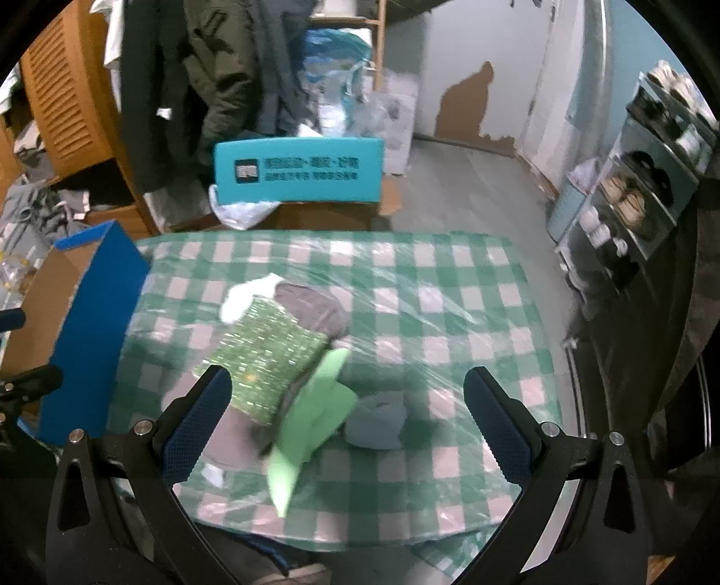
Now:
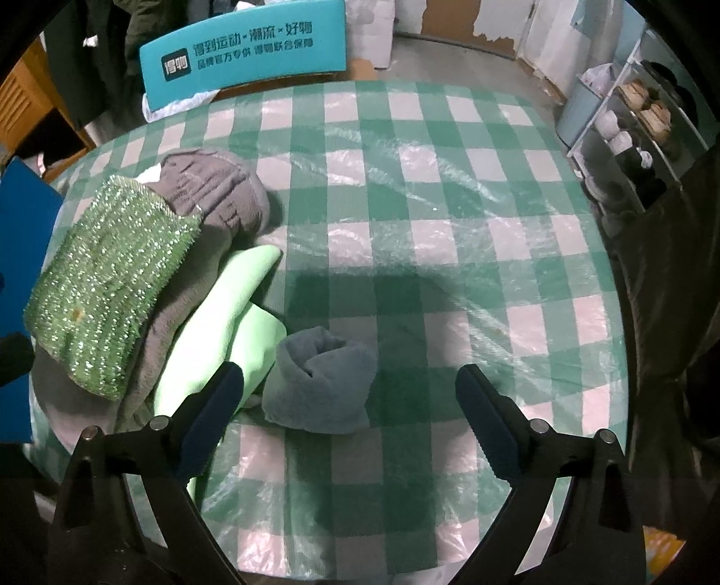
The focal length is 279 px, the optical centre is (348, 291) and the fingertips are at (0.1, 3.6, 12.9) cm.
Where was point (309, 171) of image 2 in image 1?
[364, 301]
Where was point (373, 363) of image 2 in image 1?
[404, 414]
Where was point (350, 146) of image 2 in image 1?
[389, 284]
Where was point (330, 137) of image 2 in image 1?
[377, 277]
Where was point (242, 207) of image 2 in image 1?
[334, 326]
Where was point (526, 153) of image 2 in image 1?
[500, 287]
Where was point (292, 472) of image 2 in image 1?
[354, 473]
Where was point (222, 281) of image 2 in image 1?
[323, 366]
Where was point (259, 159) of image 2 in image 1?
[331, 287]
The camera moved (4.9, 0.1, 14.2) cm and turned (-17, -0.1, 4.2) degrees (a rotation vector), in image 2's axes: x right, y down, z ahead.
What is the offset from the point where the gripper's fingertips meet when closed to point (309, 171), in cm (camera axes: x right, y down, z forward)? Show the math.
In image 1: (364, 301)
Lens distortion: small
Corrected for the turn = (364, 301) rotated by (17, 0.1, -4.2) degrees = (363, 215)
Disparity in x = 363 - 309 = 54 px
Pixels from centre = 363 - 348 = 15 px
Depth = (focal length * move right - pixels from centre * move ahead) / disparity = (279 * 4.9 - 15 * 14.2) / 54 = (1367.1 - 213) / 54 = 1154.1 / 54 = 21.4 cm
Right of the camera: about -3.2 cm
Down from the camera: about -9.9 cm
Offset = (right, down, depth) - fingertips = (-3.2, -9.9, 21.4) - (0.1, 3.6, 12.9) = (-3.3, -13.5, 8.5) cm
Between the fingers? no
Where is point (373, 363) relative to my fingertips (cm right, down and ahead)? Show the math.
In image 1: (404, 414)
Lens distortion: too large to triangulate
Depth by eye: about 14.2 cm
Right of the camera = (x - centre x) * depth / focal length = (373 - 348) * 14.2 / 279 = 1.3 cm
Down from the camera = (y - centre y) * depth / focal length = (363 - 291) * 14.2 / 279 = 3.7 cm
Offset = (right, down, depth) - fingertips = (1.3, 3.7, 14.2) - (0.1, 3.6, 12.9) = (1.2, 0.1, 1.3) cm
Between the fingers? maybe
